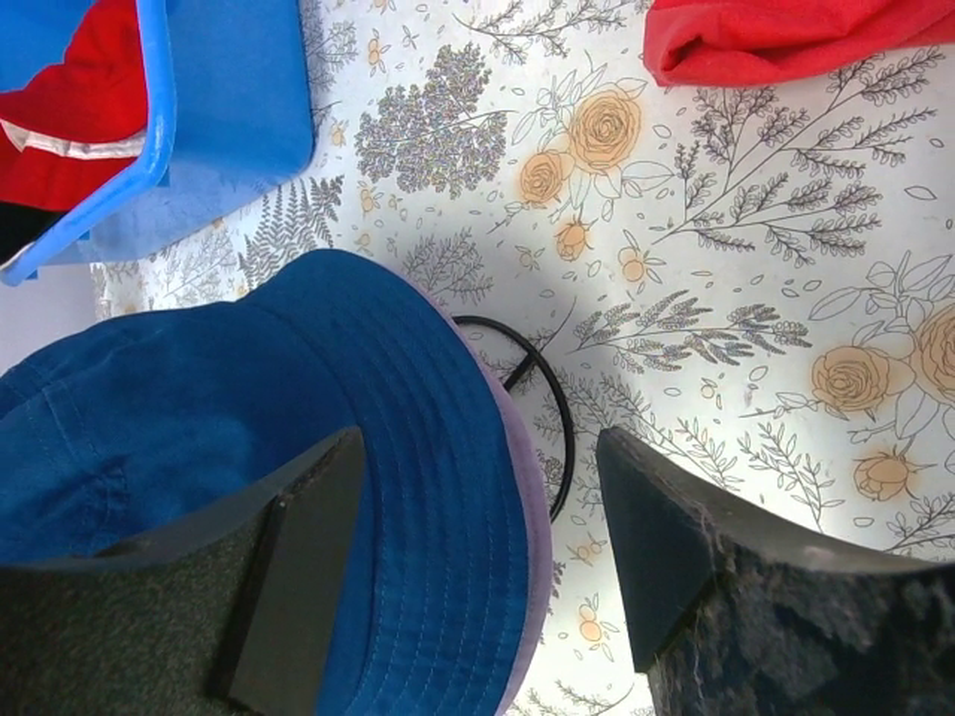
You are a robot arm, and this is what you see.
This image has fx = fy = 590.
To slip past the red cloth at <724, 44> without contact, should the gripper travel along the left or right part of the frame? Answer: Left
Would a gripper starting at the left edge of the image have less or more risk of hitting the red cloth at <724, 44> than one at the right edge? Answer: Less
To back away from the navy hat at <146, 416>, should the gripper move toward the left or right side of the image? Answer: Right
